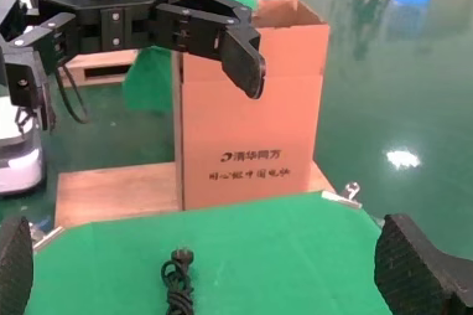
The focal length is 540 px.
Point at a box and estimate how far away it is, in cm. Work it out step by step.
Location: (248, 138)
Edges: (179, 105), (319, 101)
Span in the image = √((319 - 179)² + (105 - 101)²) = 140 px
Real span ≈ 39.5 cm
Distance = focal length × real span / span in the image = 540 × 39.5 / 140 = 152.4 cm
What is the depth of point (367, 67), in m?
3.09
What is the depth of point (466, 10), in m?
3.87
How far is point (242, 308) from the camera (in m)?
0.79
